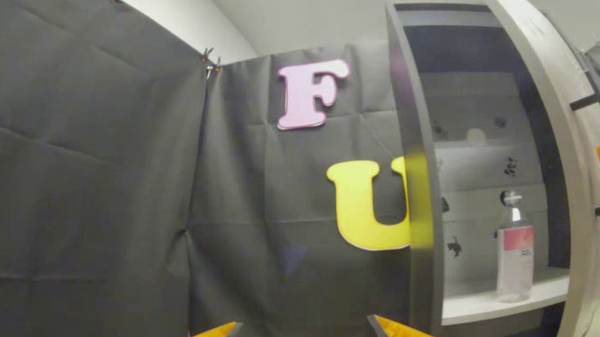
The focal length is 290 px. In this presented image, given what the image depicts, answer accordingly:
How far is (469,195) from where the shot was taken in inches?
24.15

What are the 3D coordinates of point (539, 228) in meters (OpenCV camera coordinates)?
(0.619, 0.165, 0.517)

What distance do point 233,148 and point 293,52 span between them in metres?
0.589

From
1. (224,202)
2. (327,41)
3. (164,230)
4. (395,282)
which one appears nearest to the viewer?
(395,282)

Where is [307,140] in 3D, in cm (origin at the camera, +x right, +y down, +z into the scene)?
(2.7, -11.6, 103.0)

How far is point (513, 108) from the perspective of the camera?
0.637 metres

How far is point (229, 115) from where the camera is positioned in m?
1.165

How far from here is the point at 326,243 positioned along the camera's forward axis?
87.3 cm

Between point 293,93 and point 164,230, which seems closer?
point 164,230

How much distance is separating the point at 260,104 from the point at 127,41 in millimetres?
639

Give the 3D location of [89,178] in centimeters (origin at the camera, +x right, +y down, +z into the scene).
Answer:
(-61.5, 2.5, 65.6)

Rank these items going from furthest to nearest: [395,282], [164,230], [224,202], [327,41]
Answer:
[327,41] > [224,202] > [164,230] > [395,282]

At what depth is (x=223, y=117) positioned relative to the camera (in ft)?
3.817

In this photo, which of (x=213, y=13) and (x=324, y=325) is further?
(x=213, y=13)

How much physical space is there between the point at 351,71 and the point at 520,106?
27.01 inches

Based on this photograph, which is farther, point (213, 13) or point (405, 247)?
point (213, 13)

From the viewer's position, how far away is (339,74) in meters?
1.094

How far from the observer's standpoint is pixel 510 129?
0.624 metres

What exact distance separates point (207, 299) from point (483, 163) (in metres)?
1.033

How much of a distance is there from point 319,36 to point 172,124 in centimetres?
214.1

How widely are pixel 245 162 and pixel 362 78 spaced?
599 mm

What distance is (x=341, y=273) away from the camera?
82.6 cm

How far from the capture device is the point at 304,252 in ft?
2.895
